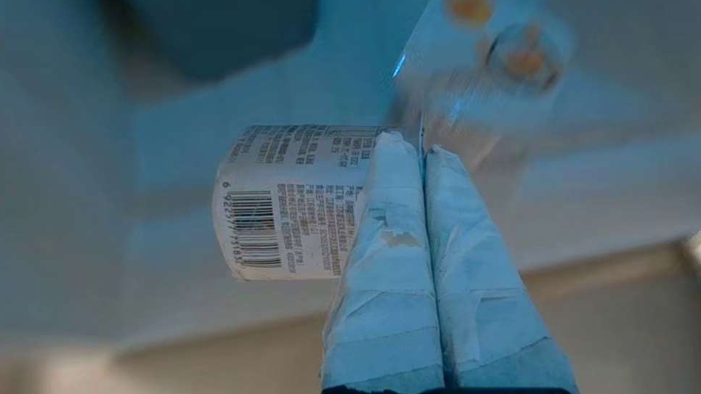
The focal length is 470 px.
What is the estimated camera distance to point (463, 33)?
0.592ft

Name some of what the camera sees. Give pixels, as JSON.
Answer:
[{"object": "labelled bottle", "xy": [290, 204]}]

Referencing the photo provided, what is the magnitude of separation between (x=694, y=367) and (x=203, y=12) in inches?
12.53

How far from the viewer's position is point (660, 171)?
0.780ft

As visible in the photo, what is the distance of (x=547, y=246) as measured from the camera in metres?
0.225

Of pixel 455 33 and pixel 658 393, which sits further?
pixel 658 393

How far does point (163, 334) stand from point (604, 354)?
232mm

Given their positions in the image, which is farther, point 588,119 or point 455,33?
point 588,119

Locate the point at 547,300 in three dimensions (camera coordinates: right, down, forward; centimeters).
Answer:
(11.4, 6.0, 26.7)

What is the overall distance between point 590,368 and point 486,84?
0.181m

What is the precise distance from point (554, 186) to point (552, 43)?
77 millimetres

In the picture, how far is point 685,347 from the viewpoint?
0.263m

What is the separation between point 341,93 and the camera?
241 millimetres

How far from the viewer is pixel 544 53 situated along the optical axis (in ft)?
0.596

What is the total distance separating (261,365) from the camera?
0.250 meters

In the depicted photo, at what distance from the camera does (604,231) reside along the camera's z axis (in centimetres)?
22.9

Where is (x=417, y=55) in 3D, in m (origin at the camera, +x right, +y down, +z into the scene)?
(0.026, -0.054, 0.178)
